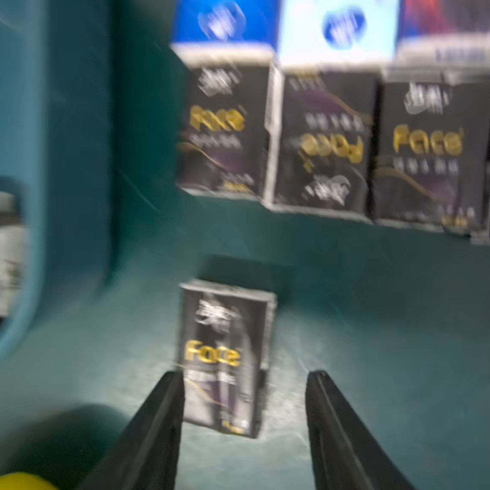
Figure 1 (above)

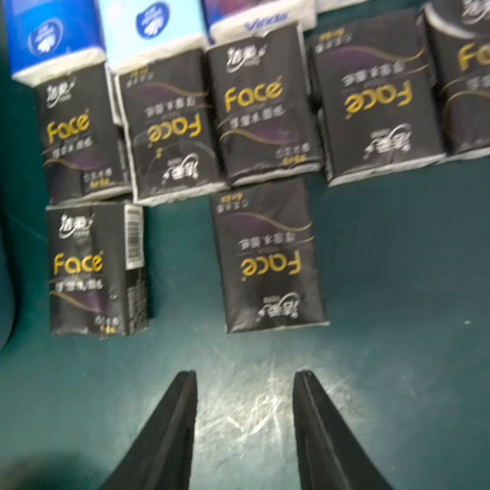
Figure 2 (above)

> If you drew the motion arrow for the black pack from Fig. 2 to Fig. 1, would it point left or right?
Right
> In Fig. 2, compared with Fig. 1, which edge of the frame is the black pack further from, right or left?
Right
